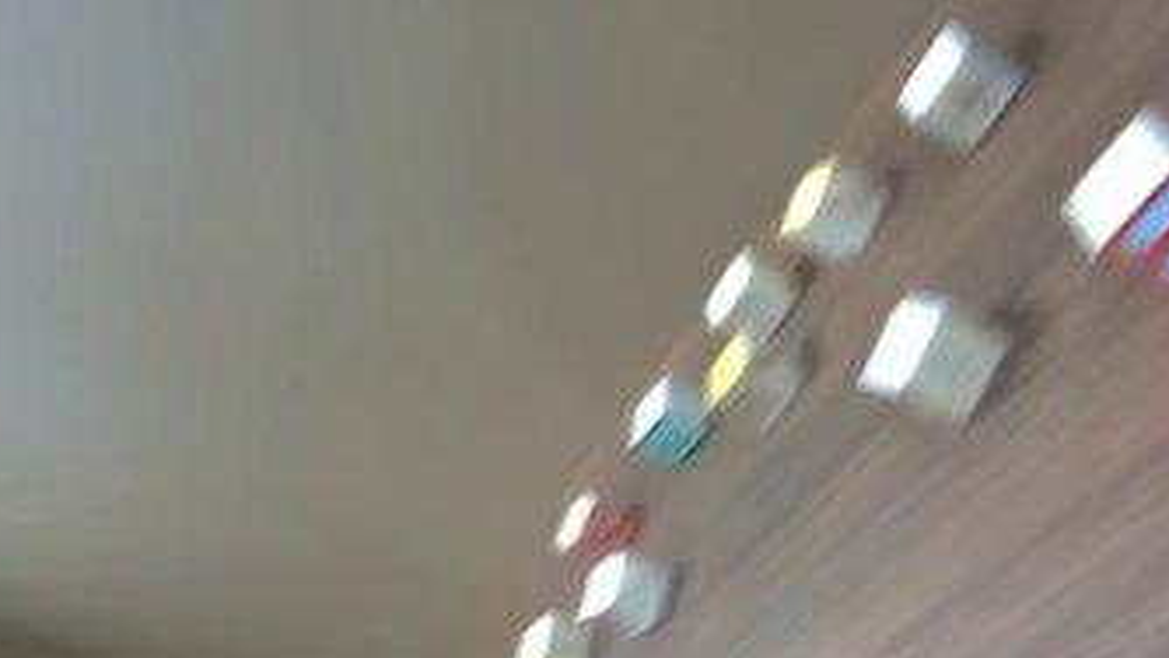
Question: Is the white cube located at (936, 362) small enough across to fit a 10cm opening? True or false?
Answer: true

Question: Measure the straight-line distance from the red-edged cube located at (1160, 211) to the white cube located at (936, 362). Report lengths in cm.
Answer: 9.1cm

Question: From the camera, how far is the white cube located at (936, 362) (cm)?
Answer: 38.0cm

